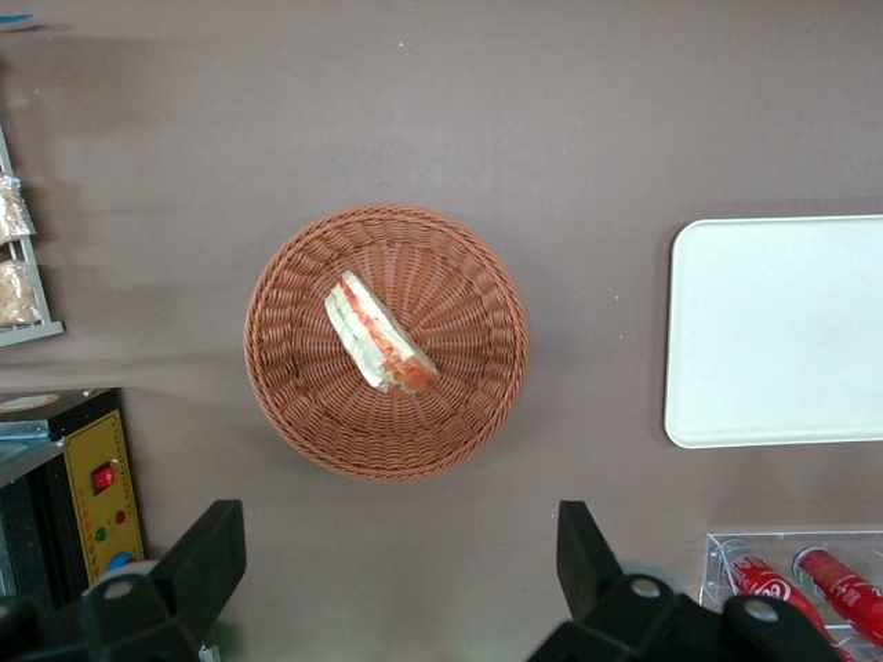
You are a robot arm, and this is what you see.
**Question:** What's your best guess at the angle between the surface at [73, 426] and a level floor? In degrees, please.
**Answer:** ~89 degrees

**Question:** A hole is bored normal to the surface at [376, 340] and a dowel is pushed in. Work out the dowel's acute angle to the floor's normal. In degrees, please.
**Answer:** ~49 degrees

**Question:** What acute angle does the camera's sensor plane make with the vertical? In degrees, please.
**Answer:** ~80 degrees

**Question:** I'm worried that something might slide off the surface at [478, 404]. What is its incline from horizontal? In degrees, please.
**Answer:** ~48 degrees

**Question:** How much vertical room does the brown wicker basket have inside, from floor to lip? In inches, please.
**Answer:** ~1.8 inches

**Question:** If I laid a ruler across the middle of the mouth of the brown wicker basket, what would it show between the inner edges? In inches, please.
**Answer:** ~10.7 inches

